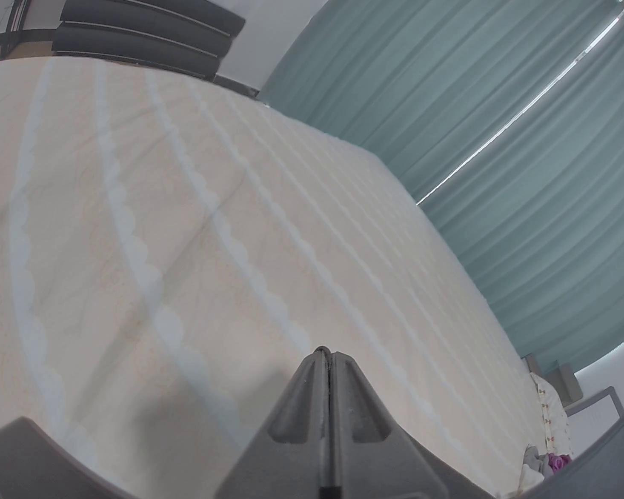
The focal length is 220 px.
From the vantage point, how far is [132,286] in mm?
114

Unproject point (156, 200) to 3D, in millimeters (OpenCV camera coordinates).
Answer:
(-127, -39, 157)

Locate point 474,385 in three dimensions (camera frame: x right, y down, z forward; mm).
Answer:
(296, 257, 303)

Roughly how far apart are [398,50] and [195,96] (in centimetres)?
147.7

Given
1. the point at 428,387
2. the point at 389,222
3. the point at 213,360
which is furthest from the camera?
the point at 389,222

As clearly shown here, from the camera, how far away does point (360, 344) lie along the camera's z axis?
0.675 ft

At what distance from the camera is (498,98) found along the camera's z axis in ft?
2.625

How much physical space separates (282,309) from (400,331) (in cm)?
17.1

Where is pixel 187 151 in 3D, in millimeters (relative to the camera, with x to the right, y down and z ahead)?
(-137, -105, 211)

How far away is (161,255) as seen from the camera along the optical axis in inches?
5.43

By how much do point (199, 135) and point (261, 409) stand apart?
0.290m

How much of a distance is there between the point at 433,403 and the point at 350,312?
0.165 meters

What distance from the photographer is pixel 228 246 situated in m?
0.180

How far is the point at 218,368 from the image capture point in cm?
12.1

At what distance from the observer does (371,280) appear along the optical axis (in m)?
0.290

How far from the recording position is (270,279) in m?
0.188

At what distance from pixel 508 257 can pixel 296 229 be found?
1351 mm

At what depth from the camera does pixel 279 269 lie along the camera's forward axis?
201 millimetres

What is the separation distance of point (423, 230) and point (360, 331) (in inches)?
23.74

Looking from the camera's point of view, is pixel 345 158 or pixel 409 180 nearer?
pixel 345 158

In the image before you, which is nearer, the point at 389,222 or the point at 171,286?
the point at 171,286

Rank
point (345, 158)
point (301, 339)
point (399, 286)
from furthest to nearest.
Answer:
point (345, 158)
point (399, 286)
point (301, 339)

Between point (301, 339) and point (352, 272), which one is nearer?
point (301, 339)
